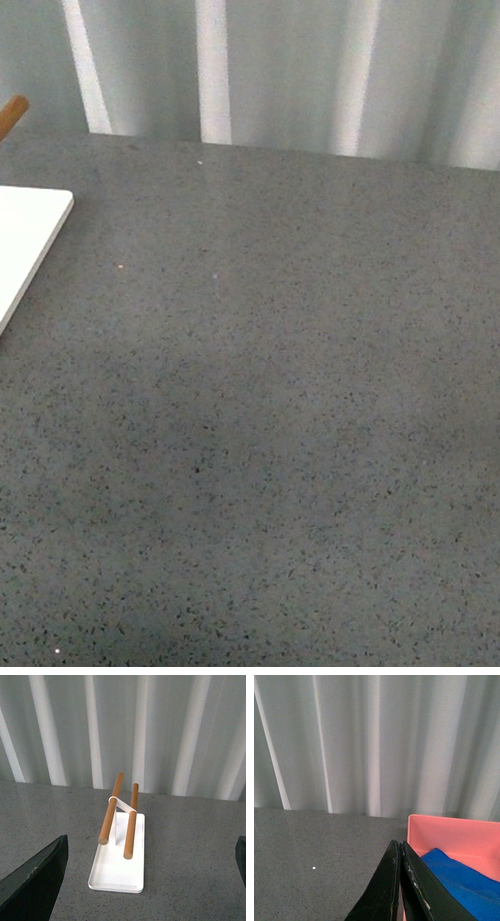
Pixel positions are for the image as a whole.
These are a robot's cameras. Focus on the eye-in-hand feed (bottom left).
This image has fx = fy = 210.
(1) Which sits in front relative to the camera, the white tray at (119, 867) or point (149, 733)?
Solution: the white tray at (119, 867)
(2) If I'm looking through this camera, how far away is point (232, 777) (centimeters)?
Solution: 64.4 centimeters
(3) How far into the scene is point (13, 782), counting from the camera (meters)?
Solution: 0.769 meters
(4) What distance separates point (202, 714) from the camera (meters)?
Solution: 0.548 meters
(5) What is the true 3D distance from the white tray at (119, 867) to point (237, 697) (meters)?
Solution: 0.540 meters
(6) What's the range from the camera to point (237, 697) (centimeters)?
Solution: 54.3 centimeters
